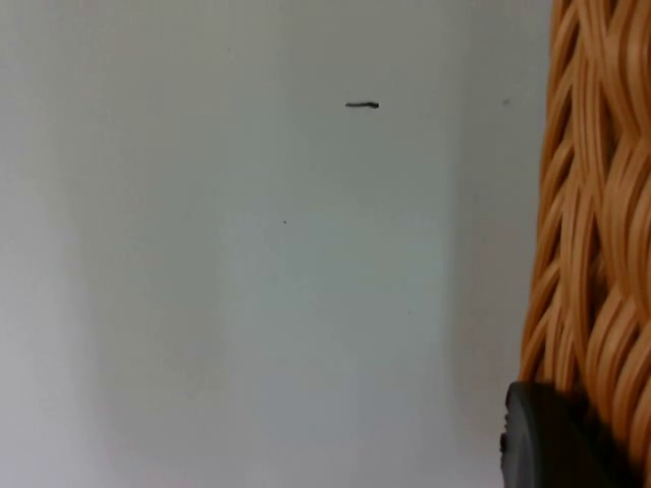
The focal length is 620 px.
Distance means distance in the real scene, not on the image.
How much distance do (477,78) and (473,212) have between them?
0.058m

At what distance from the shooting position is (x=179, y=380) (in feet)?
0.834

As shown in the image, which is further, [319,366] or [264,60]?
[319,366]

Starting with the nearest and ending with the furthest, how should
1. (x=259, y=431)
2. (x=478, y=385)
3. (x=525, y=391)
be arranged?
(x=525, y=391)
(x=259, y=431)
(x=478, y=385)

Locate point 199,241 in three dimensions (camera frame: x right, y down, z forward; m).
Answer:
(-0.051, -0.005, 0.243)

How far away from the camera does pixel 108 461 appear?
9.92 inches

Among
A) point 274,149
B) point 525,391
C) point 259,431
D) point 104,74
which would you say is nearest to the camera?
point 525,391

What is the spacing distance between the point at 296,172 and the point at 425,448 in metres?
0.150

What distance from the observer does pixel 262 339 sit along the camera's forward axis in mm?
262

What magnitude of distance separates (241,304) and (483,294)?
115 mm

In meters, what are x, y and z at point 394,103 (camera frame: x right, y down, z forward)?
(0.026, -0.062, 0.256)

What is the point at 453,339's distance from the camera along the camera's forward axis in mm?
294

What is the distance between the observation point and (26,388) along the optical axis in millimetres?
235

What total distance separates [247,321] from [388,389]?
77 mm

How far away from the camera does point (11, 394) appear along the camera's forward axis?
234 mm

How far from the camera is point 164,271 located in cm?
24.2

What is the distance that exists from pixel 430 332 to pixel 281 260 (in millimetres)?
82

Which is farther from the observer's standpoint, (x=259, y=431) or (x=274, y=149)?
(x=259, y=431)

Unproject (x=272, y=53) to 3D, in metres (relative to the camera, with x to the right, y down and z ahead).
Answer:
(-0.022, -0.076, 0.236)

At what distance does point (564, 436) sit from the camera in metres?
0.120

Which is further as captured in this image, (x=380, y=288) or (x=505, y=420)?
(x=505, y=420)

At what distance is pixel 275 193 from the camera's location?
249 millimetres

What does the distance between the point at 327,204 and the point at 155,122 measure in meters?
0.074
